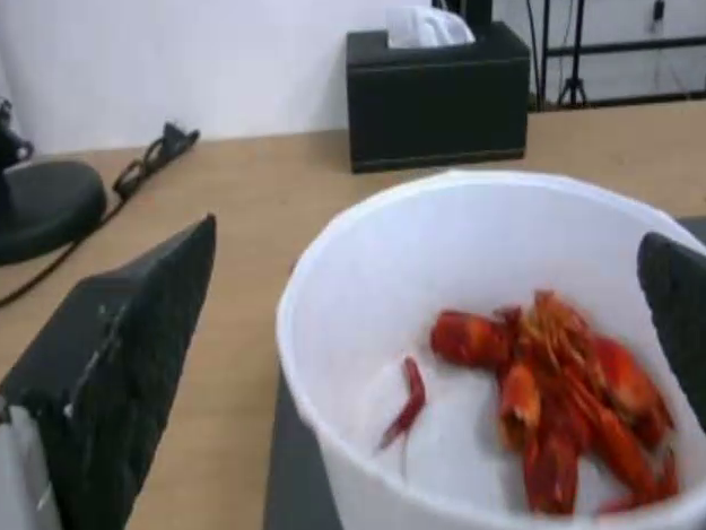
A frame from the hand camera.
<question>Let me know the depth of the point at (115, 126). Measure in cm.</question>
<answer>Approximately 74.6cm.</answer>
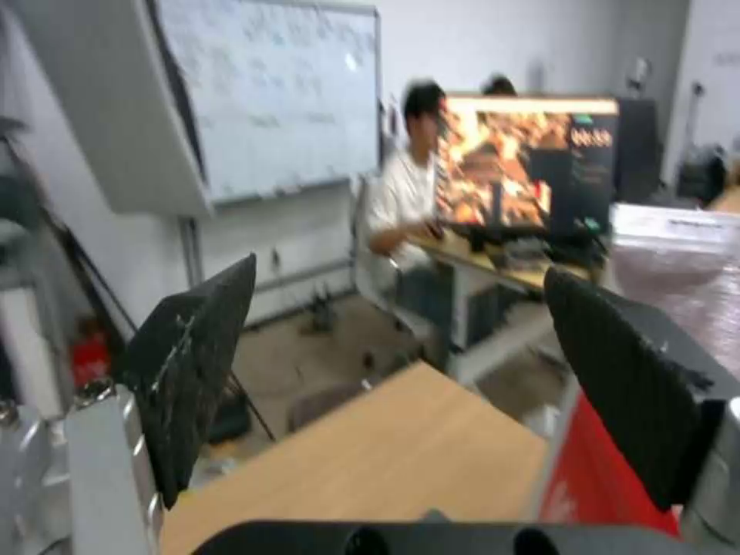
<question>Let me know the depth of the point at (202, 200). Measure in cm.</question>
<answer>Approximately 146.4cm.</answer>
